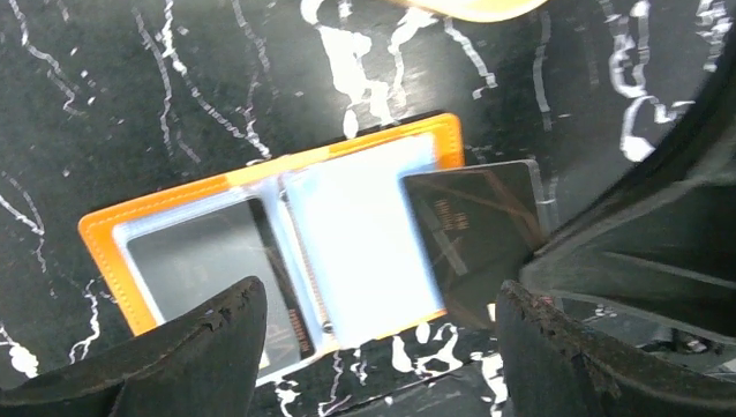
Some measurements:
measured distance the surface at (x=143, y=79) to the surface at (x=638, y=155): 24cm
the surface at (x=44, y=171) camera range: 19cm
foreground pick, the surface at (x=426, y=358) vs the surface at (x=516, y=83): The surface at (x=516, y=83)
